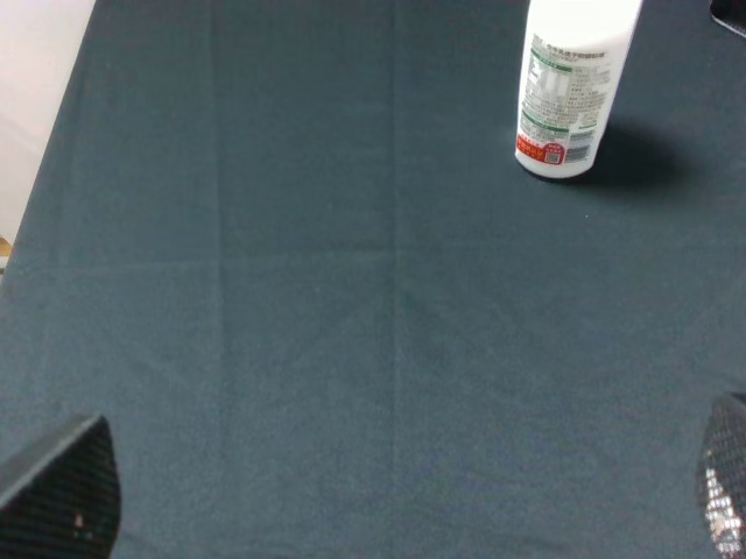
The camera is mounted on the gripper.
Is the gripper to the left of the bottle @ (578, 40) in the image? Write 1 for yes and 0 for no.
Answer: 1
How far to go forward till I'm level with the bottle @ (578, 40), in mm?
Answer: 248 millimetres.
